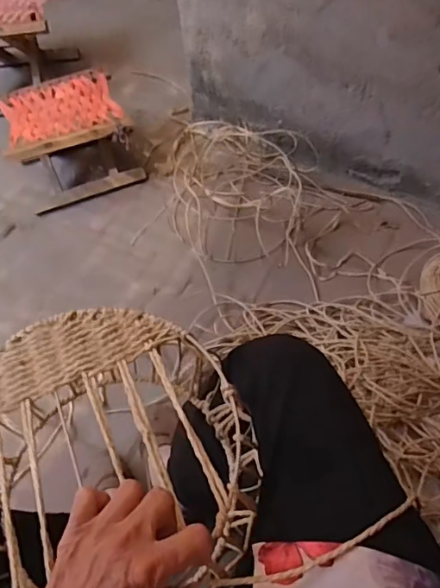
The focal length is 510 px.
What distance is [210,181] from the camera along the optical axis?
1.30 m

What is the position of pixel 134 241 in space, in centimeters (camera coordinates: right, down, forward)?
(-19.9, -11.9, 120.9)

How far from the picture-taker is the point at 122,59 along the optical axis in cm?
168.5

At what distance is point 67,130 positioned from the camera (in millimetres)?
1173

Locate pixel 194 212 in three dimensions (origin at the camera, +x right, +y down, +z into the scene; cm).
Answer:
(-5.3, -16.6, 108.5)

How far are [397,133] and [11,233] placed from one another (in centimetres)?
92.8

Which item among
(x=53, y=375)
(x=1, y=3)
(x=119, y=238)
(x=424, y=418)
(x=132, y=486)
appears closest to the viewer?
(x=132, y=486)

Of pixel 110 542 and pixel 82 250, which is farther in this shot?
pixel 82 250

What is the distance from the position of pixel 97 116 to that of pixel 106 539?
3.469ft

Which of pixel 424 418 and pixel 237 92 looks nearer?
pixel 424 418

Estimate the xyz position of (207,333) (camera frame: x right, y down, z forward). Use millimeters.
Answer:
(-24, 80, 1010)

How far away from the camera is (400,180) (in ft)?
4.06

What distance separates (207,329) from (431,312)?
448 mm

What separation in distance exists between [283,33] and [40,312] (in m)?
0.77

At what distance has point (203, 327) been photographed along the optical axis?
101.4cm

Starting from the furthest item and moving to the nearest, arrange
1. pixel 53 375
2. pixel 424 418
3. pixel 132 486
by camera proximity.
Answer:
pixel 424 418
pixel 53 375
pixel 132 486

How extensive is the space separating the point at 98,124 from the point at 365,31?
0.58 metres

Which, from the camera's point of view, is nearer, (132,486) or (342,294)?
(132,486)

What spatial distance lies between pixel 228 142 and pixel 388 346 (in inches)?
27.51

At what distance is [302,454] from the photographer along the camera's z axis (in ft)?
1.51

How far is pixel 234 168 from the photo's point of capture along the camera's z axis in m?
1.36

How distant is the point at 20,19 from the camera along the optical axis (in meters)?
1.32

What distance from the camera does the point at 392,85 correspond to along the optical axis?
108.0cm
